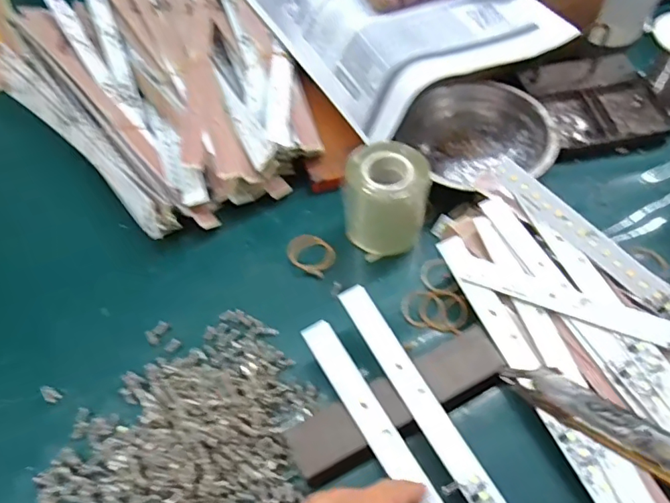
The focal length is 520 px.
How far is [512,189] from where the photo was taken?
1.233 ft

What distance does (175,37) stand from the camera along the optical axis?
490 millimetres

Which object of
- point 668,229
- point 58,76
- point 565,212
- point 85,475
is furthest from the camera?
point 58,76

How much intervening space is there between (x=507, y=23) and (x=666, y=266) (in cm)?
22.7

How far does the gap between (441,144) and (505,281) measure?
166 mm

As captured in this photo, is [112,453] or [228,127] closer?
[112,453]

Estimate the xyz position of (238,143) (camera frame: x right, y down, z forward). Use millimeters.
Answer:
(-78, -88, 421)

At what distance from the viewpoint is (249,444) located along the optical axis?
315mm

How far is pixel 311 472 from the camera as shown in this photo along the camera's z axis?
0.976 feet

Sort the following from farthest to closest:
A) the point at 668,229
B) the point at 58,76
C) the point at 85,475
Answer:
the point at 58,76, the point at 668,229, the point at 85,475

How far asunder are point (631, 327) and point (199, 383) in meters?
0.280

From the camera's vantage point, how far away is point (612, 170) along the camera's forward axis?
447 mm

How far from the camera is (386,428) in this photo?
30.9 centimetres

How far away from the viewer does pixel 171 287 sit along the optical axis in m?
0.396

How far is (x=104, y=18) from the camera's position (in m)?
0.502

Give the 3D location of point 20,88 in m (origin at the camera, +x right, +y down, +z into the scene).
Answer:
(-0.301, -0.156, 0.497)

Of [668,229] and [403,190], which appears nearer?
[403,190]

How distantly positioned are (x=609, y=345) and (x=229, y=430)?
0.243 m

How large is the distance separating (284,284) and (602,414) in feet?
0.782

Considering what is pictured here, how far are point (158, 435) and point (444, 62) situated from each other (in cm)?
32.9

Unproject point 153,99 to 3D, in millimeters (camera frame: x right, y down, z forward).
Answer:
(-165, -138, 474)

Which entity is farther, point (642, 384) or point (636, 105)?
point (636, 105)

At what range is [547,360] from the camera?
331 millimetres
